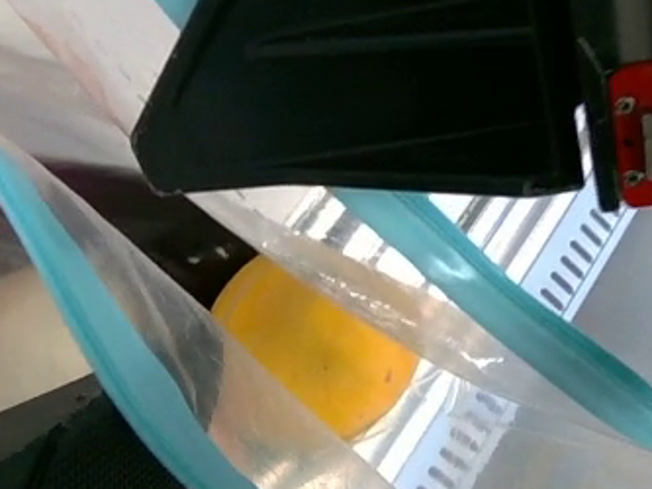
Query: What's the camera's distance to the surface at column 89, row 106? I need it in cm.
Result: In this image, the depth of the surface at column 89, row 106 is roughly 32.9 cm.
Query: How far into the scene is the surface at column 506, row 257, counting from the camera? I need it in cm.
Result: From the viewpoint of this photo, the surface at column 506, row 257 is 39.1 cm away.
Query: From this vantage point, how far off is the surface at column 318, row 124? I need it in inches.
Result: The estimated depth of the surface at column 318, row 124 from the camera is 4.6 in.
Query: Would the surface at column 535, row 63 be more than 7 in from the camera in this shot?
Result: no
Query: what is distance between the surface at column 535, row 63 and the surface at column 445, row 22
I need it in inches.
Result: A straight line from the surface at column 535, row 63 to the surface at column 445, row 22 would be 0.5 in long.
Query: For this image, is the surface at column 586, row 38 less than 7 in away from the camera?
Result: yes
